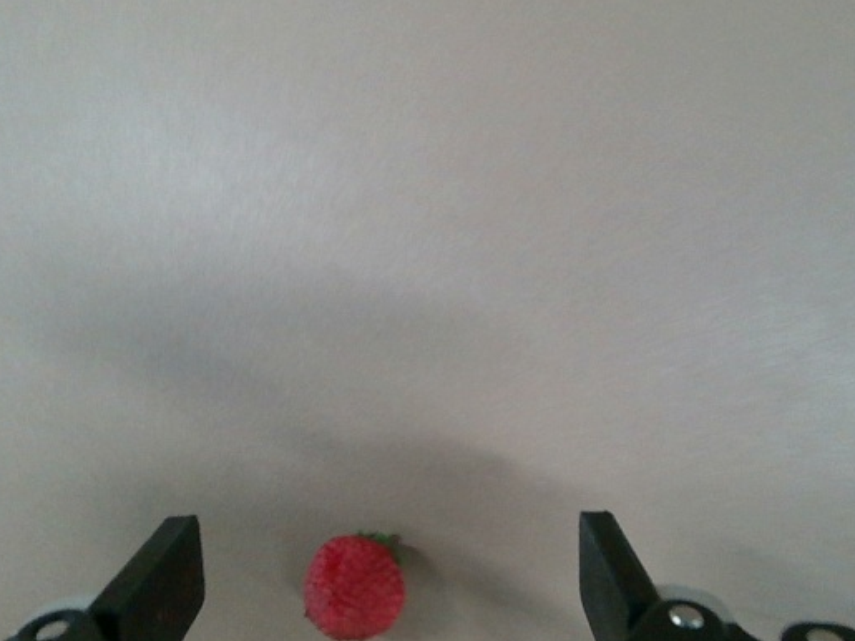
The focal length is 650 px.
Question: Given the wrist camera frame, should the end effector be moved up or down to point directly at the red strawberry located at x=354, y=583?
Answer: down

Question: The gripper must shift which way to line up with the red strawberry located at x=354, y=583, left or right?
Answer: left

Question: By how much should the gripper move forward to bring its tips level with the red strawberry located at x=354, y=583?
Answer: 0.019 m

